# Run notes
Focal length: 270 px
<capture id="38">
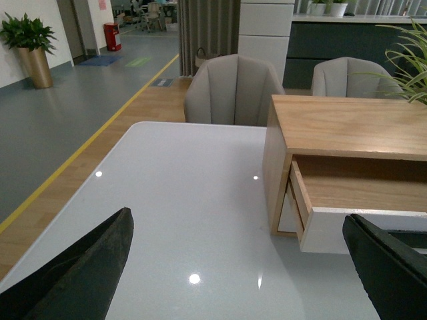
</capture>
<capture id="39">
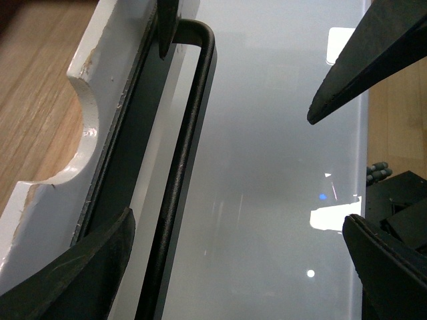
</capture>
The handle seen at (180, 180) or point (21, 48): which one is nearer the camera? the handle seen at (180, 180)
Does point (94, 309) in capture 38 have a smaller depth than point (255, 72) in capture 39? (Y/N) Y
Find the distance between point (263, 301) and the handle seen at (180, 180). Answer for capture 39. 186 mm
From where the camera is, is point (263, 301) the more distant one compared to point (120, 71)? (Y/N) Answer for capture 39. Y
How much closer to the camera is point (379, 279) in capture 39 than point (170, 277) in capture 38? 379 mm
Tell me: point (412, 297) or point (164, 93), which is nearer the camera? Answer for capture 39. point (412, 297)
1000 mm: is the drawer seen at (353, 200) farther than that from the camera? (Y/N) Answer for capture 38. N
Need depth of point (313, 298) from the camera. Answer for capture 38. 432 mm
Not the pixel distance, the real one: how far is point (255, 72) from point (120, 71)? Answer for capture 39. 256 mm
